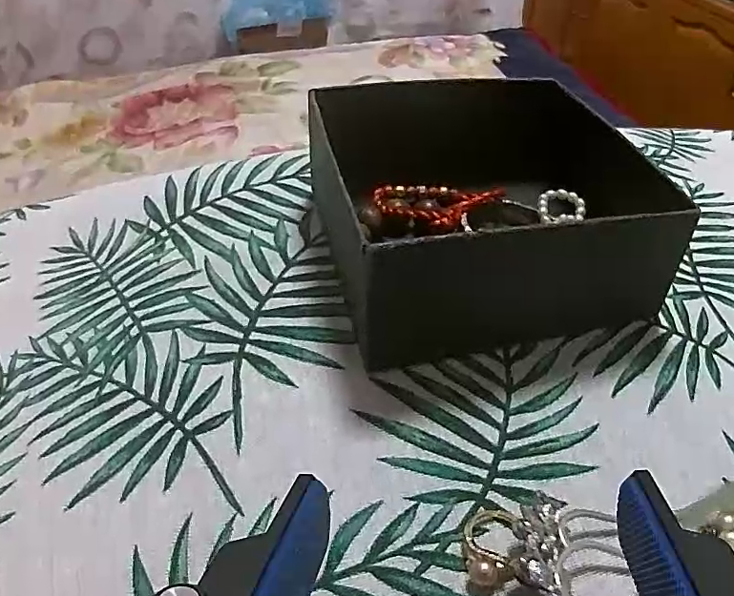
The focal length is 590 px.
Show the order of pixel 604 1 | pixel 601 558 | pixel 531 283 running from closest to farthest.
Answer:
pixel 601 558 → pixel 531 283 → pixel 604 1

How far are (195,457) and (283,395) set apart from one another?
38 mm

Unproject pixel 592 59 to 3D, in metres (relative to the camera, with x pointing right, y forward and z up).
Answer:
(0.734, 1.785, 0.831)

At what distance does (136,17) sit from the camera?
173.1cm

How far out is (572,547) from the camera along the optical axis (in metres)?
0.154

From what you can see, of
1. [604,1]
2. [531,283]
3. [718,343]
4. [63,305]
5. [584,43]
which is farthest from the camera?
[584,43]

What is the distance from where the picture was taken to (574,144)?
0.267 meters

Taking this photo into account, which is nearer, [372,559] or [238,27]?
[372,559]

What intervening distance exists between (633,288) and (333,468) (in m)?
0.130

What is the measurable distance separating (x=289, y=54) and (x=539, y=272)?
125.7 centimetres

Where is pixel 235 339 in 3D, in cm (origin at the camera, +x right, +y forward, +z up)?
(-5.1, 22.1, -1.5)

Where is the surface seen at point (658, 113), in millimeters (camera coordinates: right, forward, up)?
(849, 1549, 575)

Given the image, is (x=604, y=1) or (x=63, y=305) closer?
(x=63, y=305)

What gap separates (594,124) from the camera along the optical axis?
249 millimetres

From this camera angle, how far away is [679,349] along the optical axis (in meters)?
0.214

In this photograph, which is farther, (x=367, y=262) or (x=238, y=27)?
(x=238, y=27)

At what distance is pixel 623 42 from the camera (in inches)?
63.59

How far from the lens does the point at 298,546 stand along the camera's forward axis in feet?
0.326

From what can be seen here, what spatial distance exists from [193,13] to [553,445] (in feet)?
6.664

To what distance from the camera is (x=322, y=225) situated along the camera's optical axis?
276mm

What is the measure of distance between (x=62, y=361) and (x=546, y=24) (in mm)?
2217

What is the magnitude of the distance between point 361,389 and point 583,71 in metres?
1.990

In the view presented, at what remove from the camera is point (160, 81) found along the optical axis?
1.196 meters
